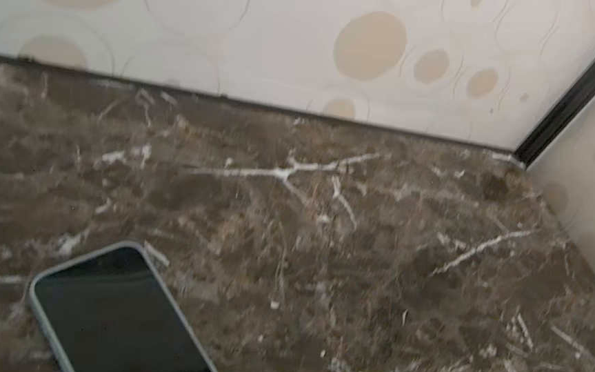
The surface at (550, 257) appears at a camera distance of 25.1 in.
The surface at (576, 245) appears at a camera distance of 27.1 in.
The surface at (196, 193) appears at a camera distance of 18.6 in.
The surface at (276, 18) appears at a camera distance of 21.6 in.
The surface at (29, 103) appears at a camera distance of 18.3 in.
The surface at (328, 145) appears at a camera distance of 23.3 in.
